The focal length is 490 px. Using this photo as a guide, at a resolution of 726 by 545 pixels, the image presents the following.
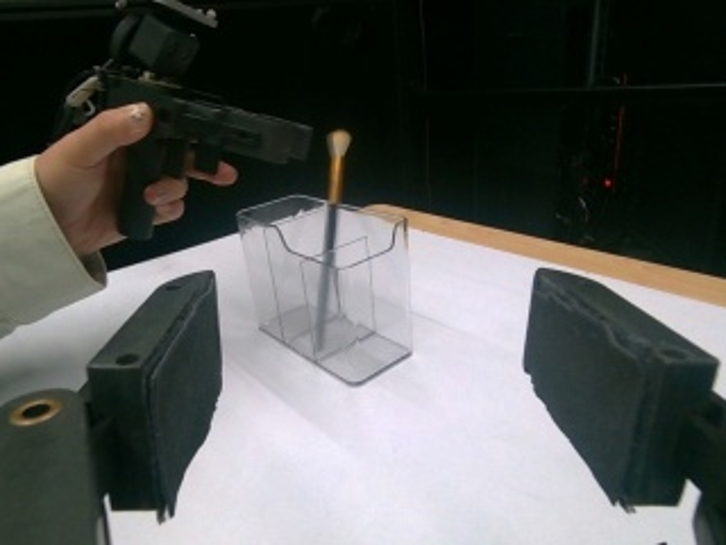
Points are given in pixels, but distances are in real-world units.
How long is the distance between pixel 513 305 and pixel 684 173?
1.551m

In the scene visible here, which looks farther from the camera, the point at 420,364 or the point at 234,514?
the point at 420,364

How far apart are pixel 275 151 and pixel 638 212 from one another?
190.4 cm

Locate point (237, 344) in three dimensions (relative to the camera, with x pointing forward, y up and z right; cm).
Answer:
(39.1, -5.8, -10.1)

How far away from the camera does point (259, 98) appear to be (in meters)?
1.222

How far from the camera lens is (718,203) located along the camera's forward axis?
154.2cm

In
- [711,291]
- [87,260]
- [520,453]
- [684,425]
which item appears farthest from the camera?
[711,291]

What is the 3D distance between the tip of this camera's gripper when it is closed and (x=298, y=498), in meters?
0.174

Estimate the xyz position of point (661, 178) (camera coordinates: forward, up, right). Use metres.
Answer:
(1.729, 0.318, 1.005)

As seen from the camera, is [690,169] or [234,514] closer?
[234,514]

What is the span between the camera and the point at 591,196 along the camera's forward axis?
1962mm

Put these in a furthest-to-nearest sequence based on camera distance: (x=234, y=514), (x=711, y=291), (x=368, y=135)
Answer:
(x=368, y=135) > (x=711, y=291) > (x=234, y=514)

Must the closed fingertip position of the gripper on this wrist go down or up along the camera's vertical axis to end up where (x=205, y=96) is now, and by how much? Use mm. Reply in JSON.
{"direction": "up", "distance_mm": 131}

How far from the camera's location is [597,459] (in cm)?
8.0

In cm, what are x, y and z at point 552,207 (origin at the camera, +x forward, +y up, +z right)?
(164.0, 20.9, 61.0)

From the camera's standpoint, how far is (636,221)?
1.889 metres

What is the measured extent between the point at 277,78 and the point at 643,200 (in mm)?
1378

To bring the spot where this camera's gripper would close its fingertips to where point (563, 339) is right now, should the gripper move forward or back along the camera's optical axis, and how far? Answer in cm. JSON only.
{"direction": "back", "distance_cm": 2.4}

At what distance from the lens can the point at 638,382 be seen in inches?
2.76

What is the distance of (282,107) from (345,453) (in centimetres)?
115.6

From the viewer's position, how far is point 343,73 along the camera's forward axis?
1.422m

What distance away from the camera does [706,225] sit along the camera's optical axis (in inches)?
62.42

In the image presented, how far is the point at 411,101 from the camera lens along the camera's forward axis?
1545 mm

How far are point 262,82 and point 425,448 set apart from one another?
1.140 meters

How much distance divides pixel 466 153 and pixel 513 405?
1.415 m

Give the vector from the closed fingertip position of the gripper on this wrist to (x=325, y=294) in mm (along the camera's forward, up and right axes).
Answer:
(199, -7, -25)
